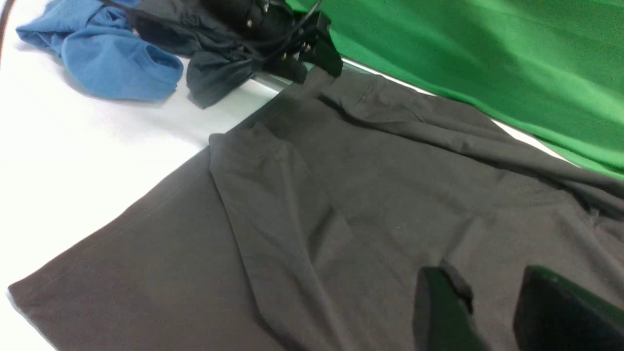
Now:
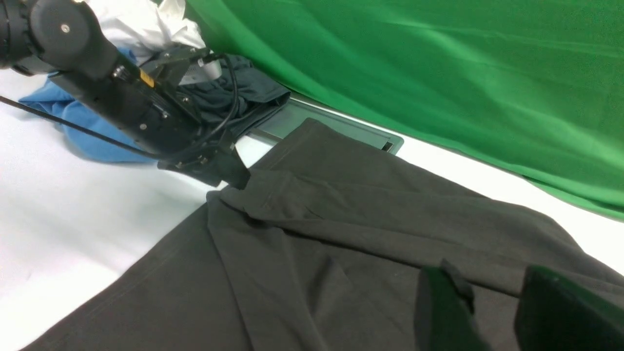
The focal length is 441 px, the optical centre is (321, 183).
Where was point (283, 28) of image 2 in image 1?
out of view
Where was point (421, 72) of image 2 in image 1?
[440, 20]
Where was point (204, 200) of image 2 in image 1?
[206, 142]
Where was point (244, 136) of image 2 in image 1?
[250, 80]
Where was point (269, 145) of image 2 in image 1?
[275, 90]
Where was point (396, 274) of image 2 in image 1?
[398, 227]
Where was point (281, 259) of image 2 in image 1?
[283, 205]
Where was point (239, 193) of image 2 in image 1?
[245, 135]
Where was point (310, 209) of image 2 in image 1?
[315, 158]
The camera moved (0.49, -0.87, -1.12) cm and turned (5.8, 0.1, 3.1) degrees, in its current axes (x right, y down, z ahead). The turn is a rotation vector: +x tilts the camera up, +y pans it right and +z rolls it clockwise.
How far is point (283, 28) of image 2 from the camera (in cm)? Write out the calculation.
In image 1: out of view, so can't triangulate
Estimated depth: about 70.5 cm
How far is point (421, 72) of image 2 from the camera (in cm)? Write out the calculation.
In image 1: (440, 20)
Lens distortion: small
Corrected for the turn = (440, 20) rotated by (-5.8, -0.1, -3.1) degrees = (428, 63)
Disparity in y = 63 - 72 = -9 px, too small to triangulate
Estimated depth: about 62.0 cm
